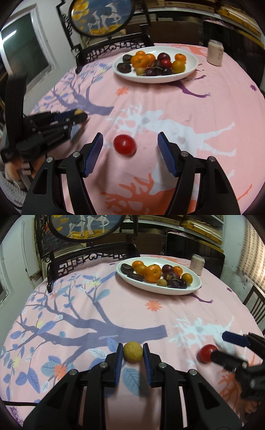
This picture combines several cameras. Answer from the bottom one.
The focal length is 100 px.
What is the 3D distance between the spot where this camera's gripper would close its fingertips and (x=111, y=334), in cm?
4.2

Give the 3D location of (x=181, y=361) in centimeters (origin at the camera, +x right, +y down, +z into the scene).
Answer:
(7.1, 6.0, 12.5)

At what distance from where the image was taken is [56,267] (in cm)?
26.9

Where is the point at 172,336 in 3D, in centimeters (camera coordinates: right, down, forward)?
(6.4, 2.7, 15.3)

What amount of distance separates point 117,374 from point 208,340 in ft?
0.550

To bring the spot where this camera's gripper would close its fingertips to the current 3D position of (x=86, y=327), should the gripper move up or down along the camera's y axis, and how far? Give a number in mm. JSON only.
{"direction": "up", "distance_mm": 22}

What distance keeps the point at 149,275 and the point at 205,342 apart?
0.194 metres

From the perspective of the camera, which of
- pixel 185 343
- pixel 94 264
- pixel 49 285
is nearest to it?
pixel 185 343

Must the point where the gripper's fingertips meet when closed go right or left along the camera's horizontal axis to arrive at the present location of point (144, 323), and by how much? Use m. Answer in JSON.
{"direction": "right", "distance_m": 0.020}

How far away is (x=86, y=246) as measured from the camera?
80.7 centimetres

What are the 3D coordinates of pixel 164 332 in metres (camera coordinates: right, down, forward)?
(0.052, 0.021, 0.158)

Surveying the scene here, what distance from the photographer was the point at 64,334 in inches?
5.87

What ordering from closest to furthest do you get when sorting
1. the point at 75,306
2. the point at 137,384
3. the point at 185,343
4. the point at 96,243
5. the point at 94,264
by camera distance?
the point at 137,384, the point at 185,343, the point at 75,306, the point at 94,264, the point at 96,243

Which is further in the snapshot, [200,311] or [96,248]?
[96,248]

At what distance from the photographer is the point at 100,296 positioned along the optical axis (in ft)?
0.706

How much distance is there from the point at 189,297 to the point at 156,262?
8.44 inches

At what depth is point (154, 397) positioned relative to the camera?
0.311 ft

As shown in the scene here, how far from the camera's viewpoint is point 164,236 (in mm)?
799

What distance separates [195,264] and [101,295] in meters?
0.410

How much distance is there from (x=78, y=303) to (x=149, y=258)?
12.36 inches

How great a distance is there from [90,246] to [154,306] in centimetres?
33.9

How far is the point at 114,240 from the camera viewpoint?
2.726ft

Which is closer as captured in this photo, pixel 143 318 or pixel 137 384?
pixel 137 384

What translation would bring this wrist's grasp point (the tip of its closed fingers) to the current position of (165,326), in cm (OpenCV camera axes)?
(5.6, -2.3, 3.6)

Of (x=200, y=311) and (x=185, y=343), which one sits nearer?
(x=185, y=343)

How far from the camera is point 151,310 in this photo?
191 mm

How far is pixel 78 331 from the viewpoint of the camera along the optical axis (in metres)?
0.154
